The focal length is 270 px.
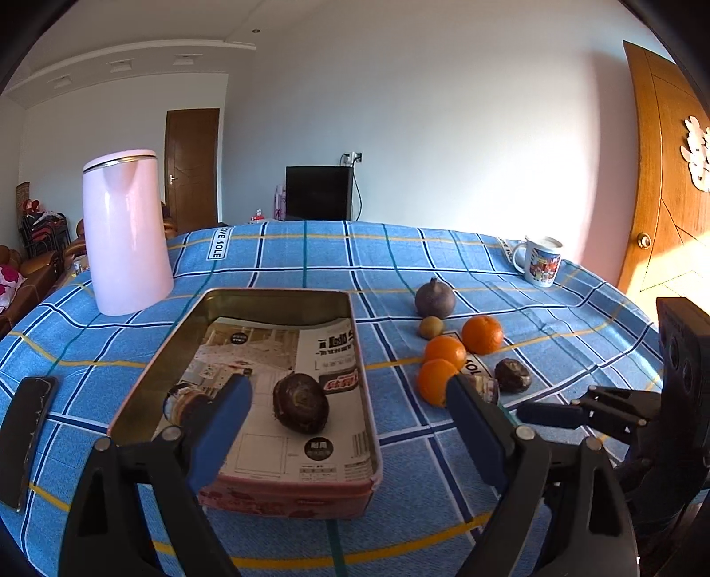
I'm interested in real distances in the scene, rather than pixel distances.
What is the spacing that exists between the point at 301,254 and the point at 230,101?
420.9cm

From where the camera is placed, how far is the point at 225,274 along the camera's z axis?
0.40 metres

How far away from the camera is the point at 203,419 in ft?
0.24

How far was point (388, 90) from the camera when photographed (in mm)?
1312

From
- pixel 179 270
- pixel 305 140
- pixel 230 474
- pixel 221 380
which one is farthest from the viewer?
pixel 305 140

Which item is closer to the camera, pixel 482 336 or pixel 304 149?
pixel 482 336

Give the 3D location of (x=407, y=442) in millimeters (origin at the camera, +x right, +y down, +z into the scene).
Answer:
(41, 95, 166)

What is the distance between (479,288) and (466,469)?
13.50 inches

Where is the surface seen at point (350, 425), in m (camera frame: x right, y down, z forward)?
(0.002, 0.084, 0.175)

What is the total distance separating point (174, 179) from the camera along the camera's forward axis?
319.0 centimetres

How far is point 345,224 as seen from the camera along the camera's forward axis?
50.9cm

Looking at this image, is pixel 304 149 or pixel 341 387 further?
pixel 304 149

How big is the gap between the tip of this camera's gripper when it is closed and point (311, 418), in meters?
0.06

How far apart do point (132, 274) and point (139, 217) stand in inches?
2.98

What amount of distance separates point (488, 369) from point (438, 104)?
1509mm

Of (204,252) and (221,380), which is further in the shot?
(204,252)

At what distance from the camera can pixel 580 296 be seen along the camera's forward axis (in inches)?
16.08

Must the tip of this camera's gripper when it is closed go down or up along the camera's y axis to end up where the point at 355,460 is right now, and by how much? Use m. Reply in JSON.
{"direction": "down", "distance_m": 0.062}

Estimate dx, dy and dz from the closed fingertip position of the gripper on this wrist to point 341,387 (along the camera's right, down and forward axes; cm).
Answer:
(-0.5, 3.1, 7.8)

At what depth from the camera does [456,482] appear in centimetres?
13.5

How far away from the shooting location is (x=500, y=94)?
87.0cm

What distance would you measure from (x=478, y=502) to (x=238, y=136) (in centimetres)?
405.0

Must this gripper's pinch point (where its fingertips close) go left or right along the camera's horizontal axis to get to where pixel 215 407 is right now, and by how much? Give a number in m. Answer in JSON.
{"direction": "left", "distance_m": 0.045}

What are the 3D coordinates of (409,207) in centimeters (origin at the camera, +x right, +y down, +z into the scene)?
(36.7, -57.5, 151.0)

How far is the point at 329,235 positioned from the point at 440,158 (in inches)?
45.33

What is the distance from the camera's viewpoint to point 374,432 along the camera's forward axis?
12.6 centimetres

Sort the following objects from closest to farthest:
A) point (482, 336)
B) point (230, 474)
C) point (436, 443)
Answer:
point (230, 474) → point (436, 443) → point (482, 336)
